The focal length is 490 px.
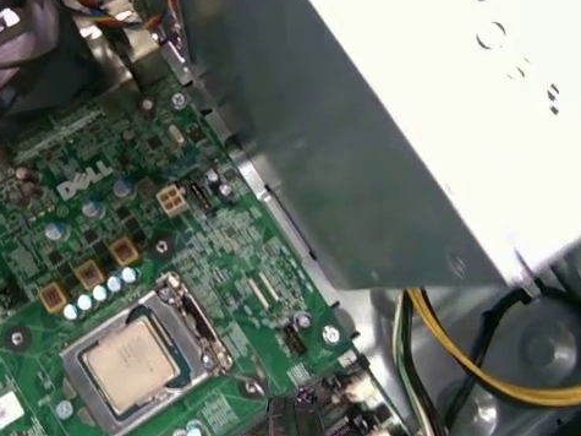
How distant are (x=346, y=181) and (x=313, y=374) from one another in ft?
0.385

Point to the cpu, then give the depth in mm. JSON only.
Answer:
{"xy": [129, 363], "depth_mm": 206}

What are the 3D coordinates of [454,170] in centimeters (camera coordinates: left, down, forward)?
(-3.0, -0.9, 9.1)

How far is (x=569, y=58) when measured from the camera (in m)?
0.097

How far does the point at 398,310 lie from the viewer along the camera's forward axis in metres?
0.219

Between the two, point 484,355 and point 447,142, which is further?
point 484,355

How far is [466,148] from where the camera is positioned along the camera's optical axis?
92 millimetres

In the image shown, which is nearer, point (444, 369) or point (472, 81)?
point (472, 81)

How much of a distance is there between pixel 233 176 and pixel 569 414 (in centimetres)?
19.7

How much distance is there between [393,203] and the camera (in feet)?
0.378

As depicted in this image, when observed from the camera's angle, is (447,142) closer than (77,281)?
Yes

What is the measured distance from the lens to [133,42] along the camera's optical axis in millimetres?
206

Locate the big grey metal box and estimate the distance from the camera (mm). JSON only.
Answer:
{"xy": [414, 85], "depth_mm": 93}

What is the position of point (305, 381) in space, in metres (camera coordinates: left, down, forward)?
(-0.007, 0.074, 0.219)

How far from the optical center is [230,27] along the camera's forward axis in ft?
0.485

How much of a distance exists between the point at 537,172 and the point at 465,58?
0.084ft

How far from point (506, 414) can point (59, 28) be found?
0.253m

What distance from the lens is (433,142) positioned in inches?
3.61

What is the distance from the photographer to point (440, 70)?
94mm
